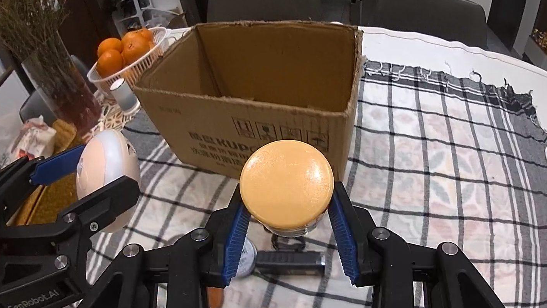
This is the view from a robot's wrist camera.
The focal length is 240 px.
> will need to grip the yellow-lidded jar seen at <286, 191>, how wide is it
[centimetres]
4.0 centimetres
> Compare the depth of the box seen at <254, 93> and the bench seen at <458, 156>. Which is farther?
the box
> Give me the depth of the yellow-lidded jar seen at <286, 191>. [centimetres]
9.4 centimetres
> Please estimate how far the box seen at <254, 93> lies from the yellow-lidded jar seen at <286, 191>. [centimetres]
29.9 centimetres
